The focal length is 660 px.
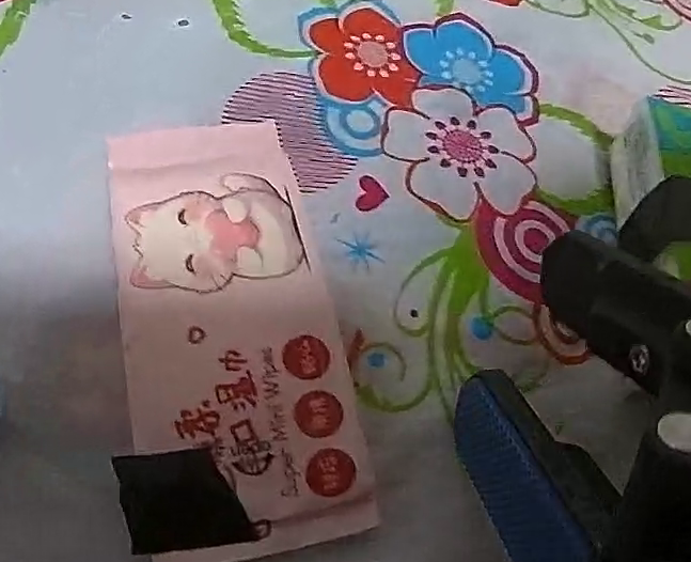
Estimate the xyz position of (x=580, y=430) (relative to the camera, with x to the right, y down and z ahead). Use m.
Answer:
(0.050, 0.032, 0.130)

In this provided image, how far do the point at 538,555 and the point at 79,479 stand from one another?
0.257ft

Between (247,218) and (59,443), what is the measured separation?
5.8 cm

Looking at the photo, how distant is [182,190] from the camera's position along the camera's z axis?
0.13 m

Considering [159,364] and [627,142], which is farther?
[627,142]

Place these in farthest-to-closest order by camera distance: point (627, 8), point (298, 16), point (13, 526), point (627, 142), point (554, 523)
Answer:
1. point (627, 8)
2. point (298, 16)
3. point (627, 142)
4. point (13, 526)
5. point (554, 523)

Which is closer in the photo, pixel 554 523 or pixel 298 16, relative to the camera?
pixel 554 523

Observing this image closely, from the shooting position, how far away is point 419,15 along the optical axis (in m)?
0.19

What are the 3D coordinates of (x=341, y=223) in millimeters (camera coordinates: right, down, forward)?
(-1, -13, 146)

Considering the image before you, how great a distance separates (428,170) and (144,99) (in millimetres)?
73

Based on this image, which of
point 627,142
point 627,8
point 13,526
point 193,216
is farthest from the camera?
point 627,8

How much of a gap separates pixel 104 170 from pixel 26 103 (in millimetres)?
33

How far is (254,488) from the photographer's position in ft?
0.35

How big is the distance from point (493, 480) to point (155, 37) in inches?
5.57

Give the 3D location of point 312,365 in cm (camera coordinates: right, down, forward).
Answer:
(-0.6, 1.5, 11.8)

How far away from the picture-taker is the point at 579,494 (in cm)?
8.1

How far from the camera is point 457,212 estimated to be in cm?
15.3

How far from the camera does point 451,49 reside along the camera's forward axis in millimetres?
183

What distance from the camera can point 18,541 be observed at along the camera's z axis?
10.0cm

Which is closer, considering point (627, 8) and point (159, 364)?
point (159, 364)

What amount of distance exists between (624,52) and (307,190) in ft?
0.42

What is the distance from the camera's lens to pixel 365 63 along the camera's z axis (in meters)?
0.17

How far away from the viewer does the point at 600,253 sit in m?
0.12
